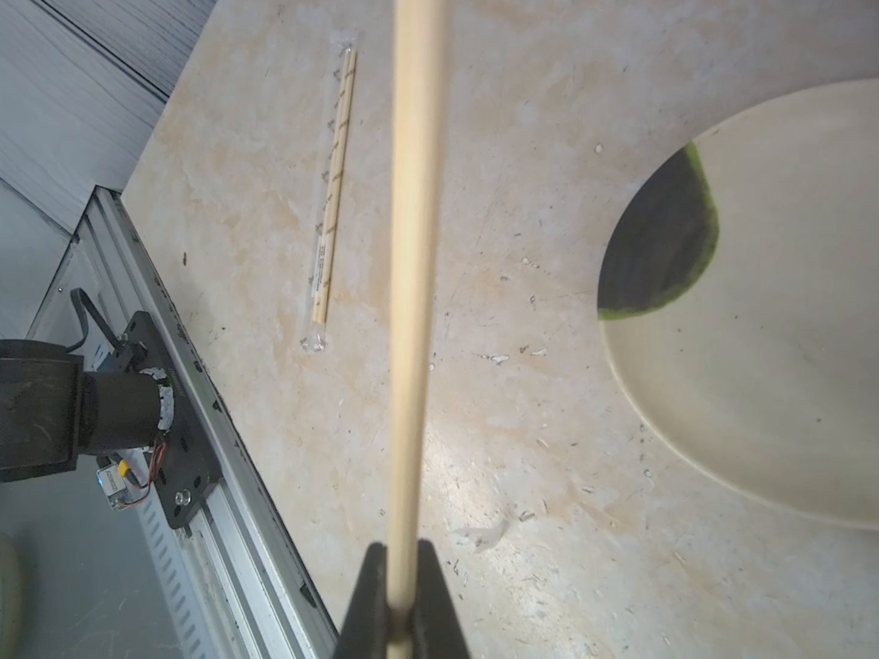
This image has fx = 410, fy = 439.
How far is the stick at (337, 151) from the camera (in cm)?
29.1
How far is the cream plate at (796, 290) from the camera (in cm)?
14.8
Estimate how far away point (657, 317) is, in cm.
18.2
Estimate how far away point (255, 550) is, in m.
0.300
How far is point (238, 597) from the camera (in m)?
0.302
